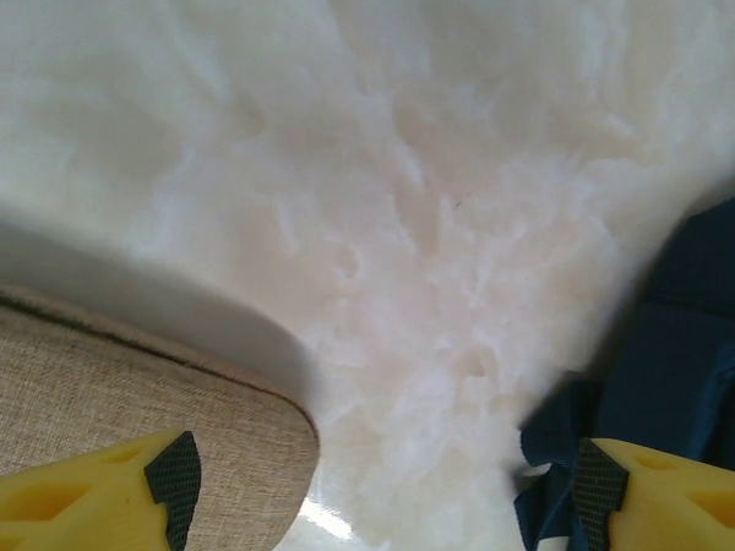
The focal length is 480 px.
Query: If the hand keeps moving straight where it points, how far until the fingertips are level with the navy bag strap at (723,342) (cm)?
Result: About 7 cm
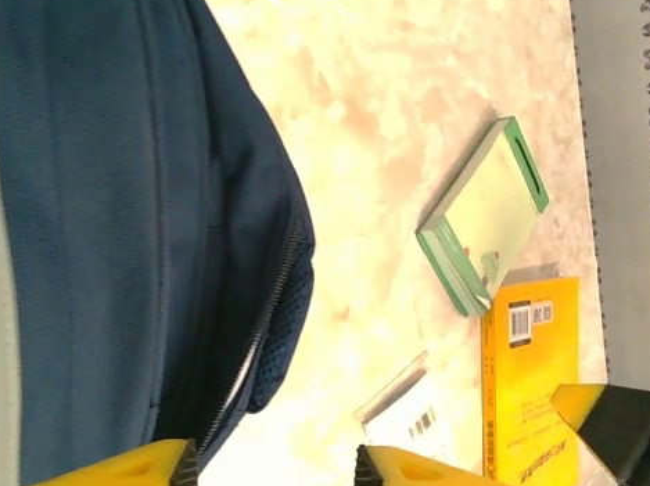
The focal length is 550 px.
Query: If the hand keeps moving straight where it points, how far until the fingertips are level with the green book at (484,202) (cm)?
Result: About 34 cm
